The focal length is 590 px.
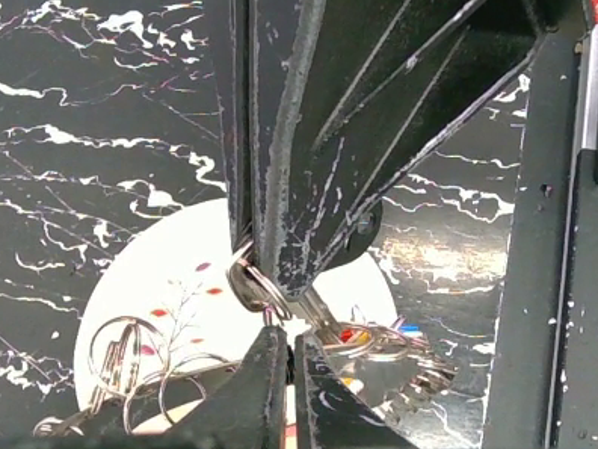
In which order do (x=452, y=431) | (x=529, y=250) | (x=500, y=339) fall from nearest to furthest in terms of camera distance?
(x=452, y=431), (x=500, y=339), (x=529, y=250)

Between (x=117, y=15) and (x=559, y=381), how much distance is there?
466 millimetres

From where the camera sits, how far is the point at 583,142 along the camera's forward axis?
1.429 feet

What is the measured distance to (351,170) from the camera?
0.419ft

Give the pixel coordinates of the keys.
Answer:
[381,342]

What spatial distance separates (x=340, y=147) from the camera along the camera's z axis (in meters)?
0.122

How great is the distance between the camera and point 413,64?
12.2cm

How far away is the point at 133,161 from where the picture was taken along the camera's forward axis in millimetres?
462

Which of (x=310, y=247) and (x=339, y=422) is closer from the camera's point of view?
(x=339, y=422)

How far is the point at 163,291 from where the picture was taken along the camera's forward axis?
1.310 feet

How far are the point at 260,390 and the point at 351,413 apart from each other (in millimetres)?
17

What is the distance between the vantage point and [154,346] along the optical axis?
0.381m

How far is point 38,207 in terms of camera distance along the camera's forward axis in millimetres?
449

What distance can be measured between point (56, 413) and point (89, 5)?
365 mm

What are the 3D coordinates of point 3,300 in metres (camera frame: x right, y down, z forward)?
(-0.210, 0.054, 0.415)

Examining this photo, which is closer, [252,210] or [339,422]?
[339,422]

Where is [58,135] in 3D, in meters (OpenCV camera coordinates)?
(-0.194, -0.071, 0.481)

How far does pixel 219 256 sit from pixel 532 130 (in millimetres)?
256
